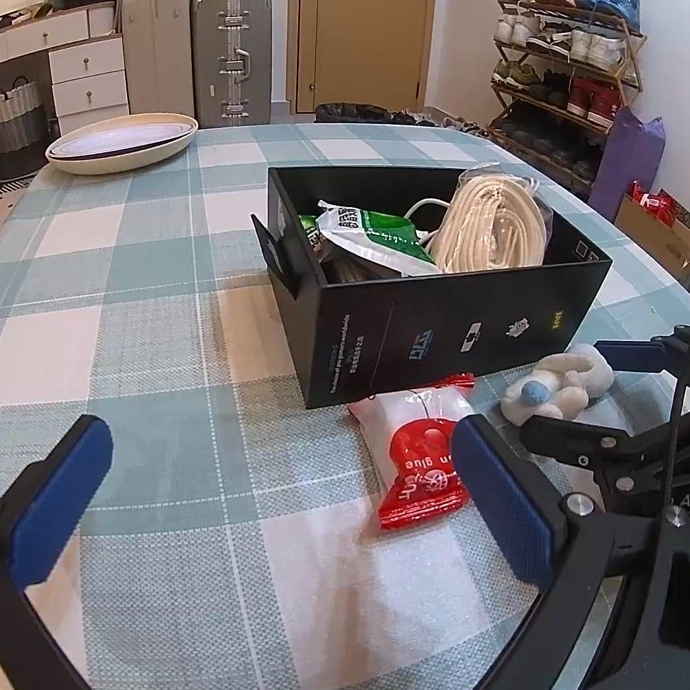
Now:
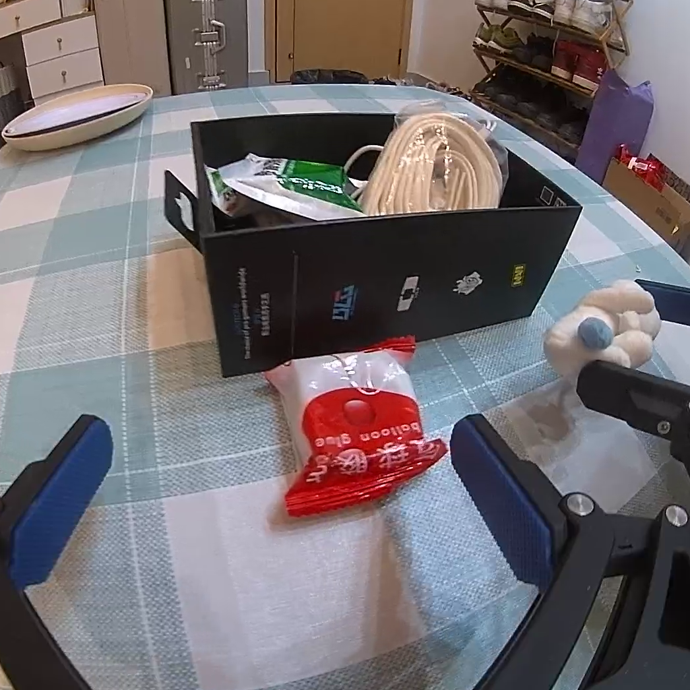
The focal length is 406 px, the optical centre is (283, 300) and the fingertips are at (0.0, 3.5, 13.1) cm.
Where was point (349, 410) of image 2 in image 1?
[429, 437]
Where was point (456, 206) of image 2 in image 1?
[510, 261]
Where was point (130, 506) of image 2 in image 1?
[229, 528]
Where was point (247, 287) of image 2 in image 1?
[347, 331]
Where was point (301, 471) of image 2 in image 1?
[389, 491]
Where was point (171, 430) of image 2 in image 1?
[262, 457]
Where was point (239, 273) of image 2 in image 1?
[344, 319]
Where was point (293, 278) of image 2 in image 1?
[386, 324]
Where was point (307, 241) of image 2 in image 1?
[401, 292]
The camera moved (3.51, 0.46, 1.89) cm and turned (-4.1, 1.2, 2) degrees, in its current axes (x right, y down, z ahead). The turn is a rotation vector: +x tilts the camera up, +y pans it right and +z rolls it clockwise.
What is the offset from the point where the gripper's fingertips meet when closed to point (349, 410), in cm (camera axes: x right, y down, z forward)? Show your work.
In image 1: (429, 437)
Lens distortion: too large to triangulate
Estimated depth ≈ 13.9 cm
Right of the camera ≈ 2.4 cm
Down from the camera ≈ 3.9 cm
Offset = (right, down, depth) - fingertips = (2.4, 3.9, 13.9) - (0.0, 3.5, 13.1) = (2.4, 0.4, 0.8) cm
Would the fingertips close on that exact spot? maybe
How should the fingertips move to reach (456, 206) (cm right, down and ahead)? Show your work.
In image 1: (510, 261)
Lens distortion: too large to triangulate
Estimated depth ≈ 17.2 cm
Right of the camera ≈ 8.0 cm
Down from the camera ≈ -4.3 cm
Offset = (right, down, depth) - fingertips = (8.0, -4.3, 17.2) - (0.0, 3.5, 13.1) = (8.0, -7.8, 4.1) cm
Would the fingertips close on that exact spot? no
